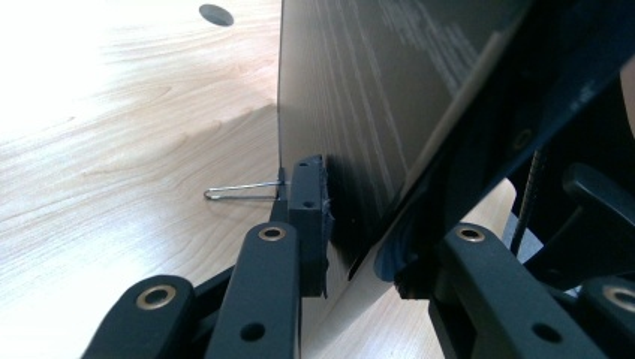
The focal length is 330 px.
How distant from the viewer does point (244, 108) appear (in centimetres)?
38.6

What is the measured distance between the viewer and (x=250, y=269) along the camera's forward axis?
6.4cm

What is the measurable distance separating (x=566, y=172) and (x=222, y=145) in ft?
1.433

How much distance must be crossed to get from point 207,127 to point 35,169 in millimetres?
147

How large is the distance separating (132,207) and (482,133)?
28.3 centimetres

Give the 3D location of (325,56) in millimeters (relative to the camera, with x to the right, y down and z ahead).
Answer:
(3, -51, 134)

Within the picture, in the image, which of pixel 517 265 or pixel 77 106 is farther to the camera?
pixel 77 106

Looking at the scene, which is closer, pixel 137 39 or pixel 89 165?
pixel 89 165

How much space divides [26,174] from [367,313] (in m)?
0.304

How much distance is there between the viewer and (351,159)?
0.088 meters

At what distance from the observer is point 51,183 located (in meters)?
0.249

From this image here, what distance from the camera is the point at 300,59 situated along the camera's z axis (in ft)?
0.704

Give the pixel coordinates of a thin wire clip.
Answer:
(241,193)

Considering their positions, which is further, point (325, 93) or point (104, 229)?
point (104, 229)

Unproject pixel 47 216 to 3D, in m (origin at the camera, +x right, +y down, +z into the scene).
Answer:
(-0.198, 0.027, 0.236)

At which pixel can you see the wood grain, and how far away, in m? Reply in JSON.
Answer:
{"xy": [113, 186], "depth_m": 0.269}

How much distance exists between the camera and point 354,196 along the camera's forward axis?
0.278 feet

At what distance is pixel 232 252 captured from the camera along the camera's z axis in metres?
0.282

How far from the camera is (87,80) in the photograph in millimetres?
314
